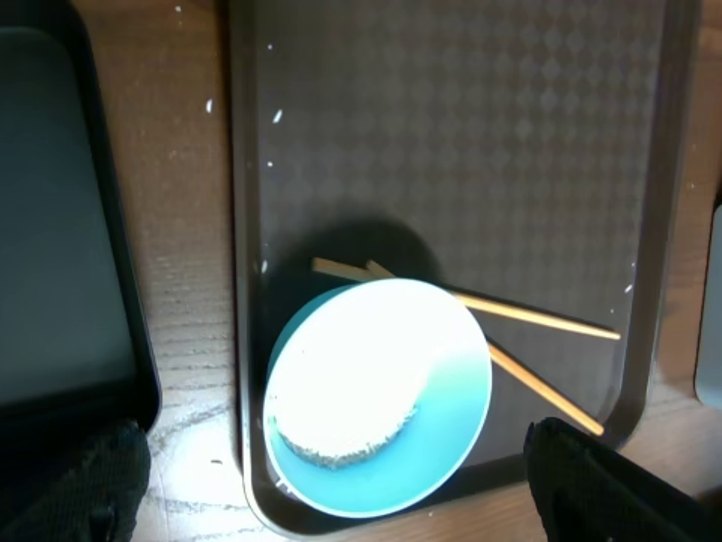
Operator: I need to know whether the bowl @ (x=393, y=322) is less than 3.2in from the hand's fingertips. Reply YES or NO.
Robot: NO.
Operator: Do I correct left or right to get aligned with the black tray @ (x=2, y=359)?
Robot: left
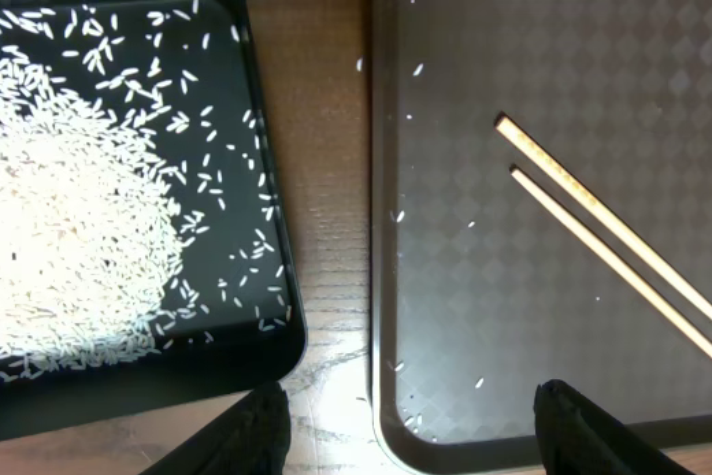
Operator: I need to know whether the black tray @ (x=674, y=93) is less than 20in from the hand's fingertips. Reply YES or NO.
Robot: YES.
